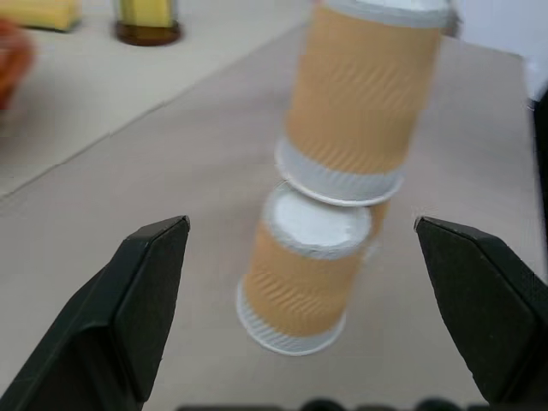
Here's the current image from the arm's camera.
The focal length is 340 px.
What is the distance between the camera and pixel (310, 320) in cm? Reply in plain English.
That's 17.6 centimetres.
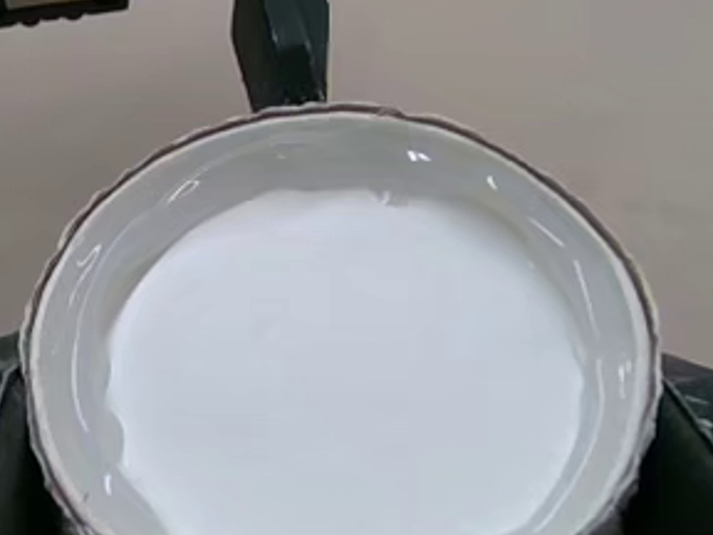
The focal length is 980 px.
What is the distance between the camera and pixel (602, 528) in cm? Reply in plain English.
That's 7.5 centimetres.
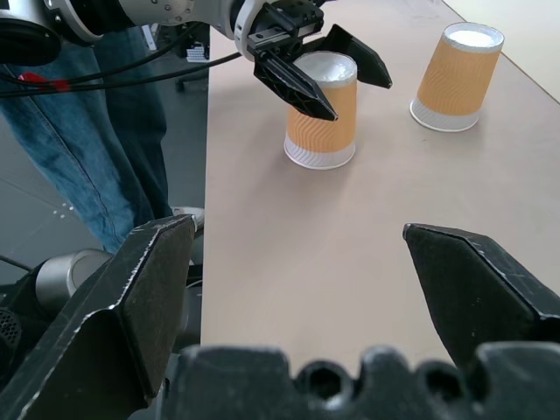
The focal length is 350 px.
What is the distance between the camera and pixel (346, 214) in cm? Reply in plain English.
That's 29.1 centimetres.
